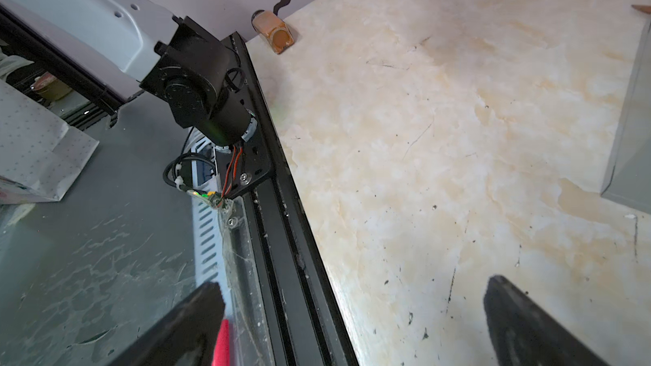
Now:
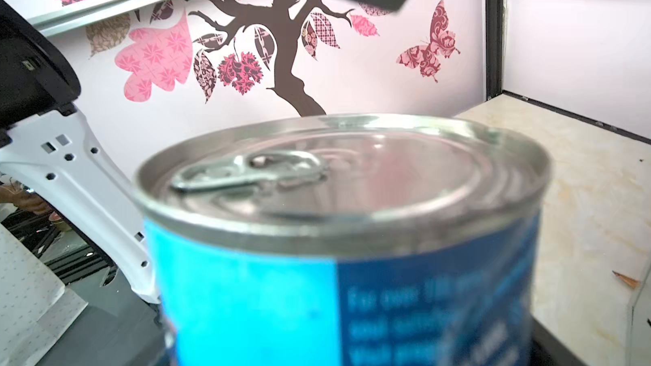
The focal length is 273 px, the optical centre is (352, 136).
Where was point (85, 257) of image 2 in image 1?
[85, 115]
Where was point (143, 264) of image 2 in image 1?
[116, 19]
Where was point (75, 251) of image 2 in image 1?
[73, 112]
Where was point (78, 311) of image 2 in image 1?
[91, 148]
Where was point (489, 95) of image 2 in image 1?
out of view
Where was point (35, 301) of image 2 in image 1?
[41, 134]
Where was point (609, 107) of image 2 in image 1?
out of view
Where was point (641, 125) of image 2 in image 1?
out of view
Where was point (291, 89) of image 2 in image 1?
out of view
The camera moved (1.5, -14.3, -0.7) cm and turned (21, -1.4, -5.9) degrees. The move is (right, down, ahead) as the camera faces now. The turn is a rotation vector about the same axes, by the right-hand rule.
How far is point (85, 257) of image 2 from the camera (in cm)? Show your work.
Same point in image 1: (85, 115)
Lens distortion: small, but non-square pixels can throw off triangulation
Estimated depth ≈ 63.3 cm
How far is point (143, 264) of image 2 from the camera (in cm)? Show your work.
Same point in image 1: (116, 19)
Lens distortion: small, but non-square pixels can throw off triangulation
Estimated depth ≈ 27.2 cm
